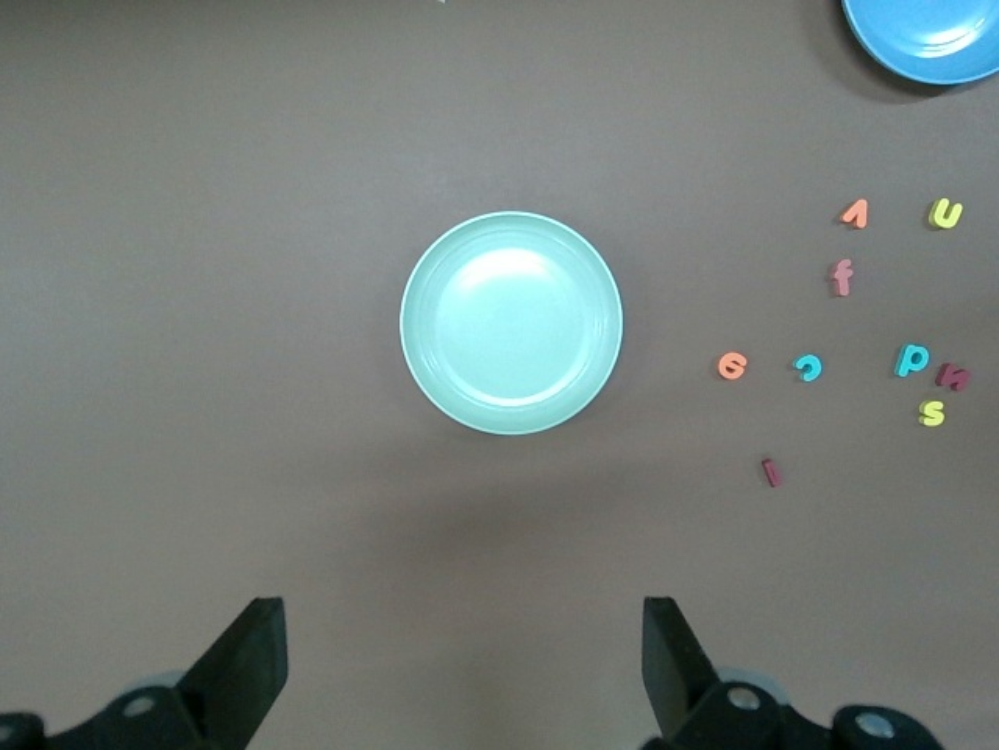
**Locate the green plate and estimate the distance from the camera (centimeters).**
512,322, 55.6 centimetres

